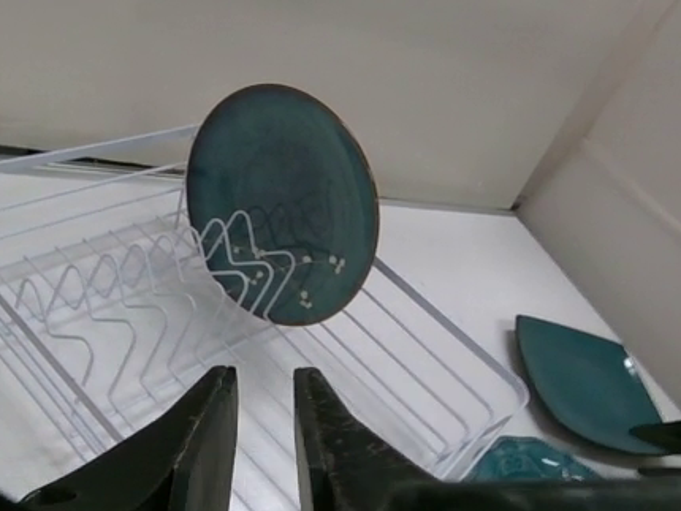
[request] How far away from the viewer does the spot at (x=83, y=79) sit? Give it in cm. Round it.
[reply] roughly 62 cm
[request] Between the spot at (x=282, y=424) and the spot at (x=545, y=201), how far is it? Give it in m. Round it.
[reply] roughly 0.70 m
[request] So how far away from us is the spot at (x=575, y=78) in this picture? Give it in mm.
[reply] roughly 940 mm
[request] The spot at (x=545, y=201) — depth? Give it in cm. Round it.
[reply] roughly 107 cm
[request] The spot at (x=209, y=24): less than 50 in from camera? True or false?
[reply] true
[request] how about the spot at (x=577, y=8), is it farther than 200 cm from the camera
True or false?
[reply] false
